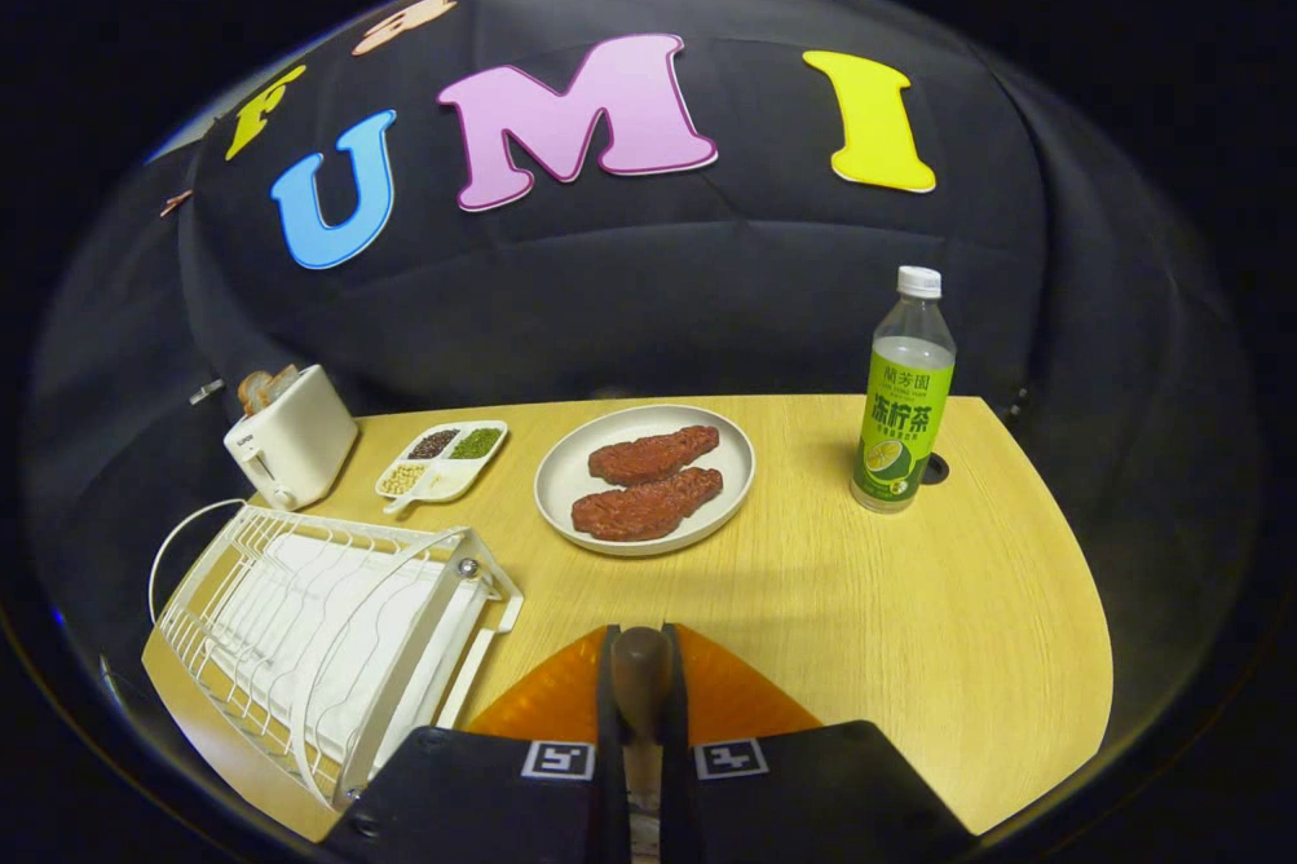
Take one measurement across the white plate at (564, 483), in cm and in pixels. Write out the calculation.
True size ~ 19.2 cm
Edge pixels: (535, 480), (751, 480)
Size in the image = 751 - 535 = 216 px
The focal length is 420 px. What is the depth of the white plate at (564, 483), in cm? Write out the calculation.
Depth = focal length * true size / size in the image = 420 * 19.2 / 216 = 37.3 cm
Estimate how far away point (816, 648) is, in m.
0.221
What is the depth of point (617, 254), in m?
0.463
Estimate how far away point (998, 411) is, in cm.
53.5
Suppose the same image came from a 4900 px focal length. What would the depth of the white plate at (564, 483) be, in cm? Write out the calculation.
Depth = focal length * true size / size in the image = 4900 * 19.2 / 216 = 435.6 cm
